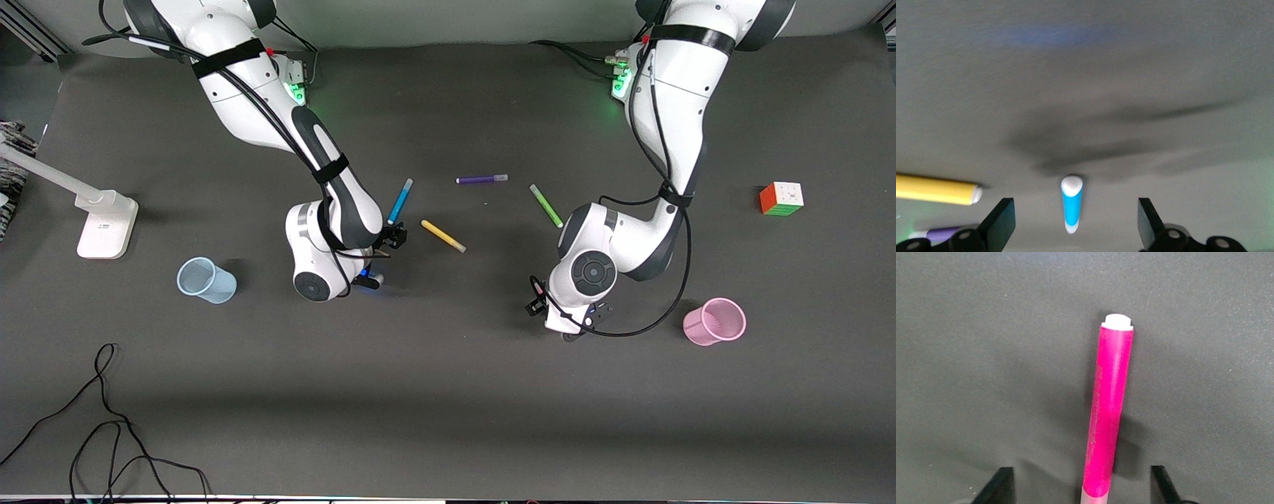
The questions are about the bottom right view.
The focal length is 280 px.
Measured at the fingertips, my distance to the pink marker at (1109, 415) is 56 mm.
